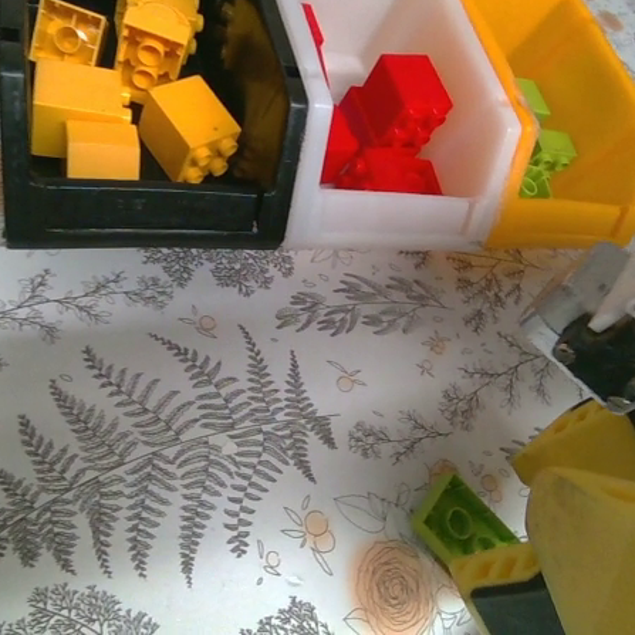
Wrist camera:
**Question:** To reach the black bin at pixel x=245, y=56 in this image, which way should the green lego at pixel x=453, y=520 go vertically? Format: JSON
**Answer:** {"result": "up"}

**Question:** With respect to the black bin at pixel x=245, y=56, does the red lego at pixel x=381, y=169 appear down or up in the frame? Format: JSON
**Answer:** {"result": "down"}

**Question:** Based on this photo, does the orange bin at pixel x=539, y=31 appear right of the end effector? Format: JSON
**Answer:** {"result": true}

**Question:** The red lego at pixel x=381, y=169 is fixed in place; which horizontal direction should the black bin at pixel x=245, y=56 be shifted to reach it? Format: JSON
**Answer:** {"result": "right"}

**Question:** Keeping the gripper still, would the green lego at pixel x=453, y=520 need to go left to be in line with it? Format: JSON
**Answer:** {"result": true}

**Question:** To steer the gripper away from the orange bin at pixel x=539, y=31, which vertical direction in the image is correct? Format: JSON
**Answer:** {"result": "down"}

